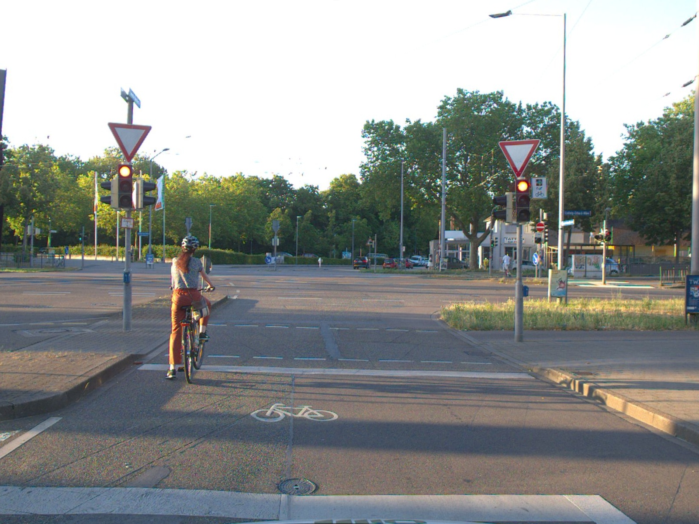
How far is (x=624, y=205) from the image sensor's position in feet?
230

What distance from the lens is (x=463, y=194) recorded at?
6567 centimetres

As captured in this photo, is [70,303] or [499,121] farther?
[499,121]

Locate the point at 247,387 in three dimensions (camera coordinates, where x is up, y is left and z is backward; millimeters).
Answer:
(-1457, 1243, -8598)

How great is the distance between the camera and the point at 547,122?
231ft

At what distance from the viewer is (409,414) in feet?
23.8

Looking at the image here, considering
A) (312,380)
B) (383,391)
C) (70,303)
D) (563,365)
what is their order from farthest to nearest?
(70,303)
(563,365)
(312,380)
(383,391)

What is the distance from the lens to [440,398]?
8.27 meters

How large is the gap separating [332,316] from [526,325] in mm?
4923

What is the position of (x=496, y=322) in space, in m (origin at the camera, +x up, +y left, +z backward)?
(-1.40, -3.54, -17.09)

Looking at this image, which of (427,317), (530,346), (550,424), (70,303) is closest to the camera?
(550,424)

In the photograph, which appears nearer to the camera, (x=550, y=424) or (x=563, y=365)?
(x=550, y=424)

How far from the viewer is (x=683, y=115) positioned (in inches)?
2433

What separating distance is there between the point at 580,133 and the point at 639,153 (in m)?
10.6

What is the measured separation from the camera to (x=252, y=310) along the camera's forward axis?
19.7 m

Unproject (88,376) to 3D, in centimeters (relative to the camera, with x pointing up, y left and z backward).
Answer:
(-127, 304, -816)

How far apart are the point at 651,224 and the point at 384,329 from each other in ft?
171

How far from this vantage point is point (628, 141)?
73.5 m

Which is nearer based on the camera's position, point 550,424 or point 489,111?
point 550,424

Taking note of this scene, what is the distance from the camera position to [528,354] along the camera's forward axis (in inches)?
489

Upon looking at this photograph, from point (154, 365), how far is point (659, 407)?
6491 millimetres

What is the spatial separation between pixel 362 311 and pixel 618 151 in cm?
5837

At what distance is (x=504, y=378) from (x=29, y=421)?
6103 millimetres
